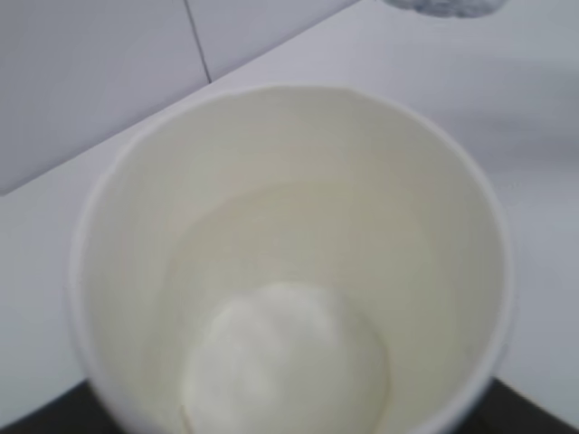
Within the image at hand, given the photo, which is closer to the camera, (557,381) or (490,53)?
(557,381)

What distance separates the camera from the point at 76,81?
399 mm

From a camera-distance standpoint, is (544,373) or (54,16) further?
(54,16)

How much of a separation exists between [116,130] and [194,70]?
108 mm

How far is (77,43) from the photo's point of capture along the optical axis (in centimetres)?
38.3

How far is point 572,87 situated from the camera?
394mm

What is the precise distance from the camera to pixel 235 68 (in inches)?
20.70

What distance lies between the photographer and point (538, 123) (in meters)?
0.35

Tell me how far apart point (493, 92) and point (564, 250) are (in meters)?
0.20

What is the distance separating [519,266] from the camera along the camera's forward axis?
0.792 feet

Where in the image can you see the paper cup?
[289, 208]

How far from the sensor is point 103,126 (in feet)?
1.43

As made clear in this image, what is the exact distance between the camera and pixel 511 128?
0.35 m

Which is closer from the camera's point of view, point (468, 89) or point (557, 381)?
point (557, 381)

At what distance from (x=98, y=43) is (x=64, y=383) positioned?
0.29m

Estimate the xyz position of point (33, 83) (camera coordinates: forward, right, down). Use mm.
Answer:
(374, -214, -99)

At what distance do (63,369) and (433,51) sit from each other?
0.46m

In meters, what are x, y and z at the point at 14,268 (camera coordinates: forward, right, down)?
(0.293, -0.179, 0.043)
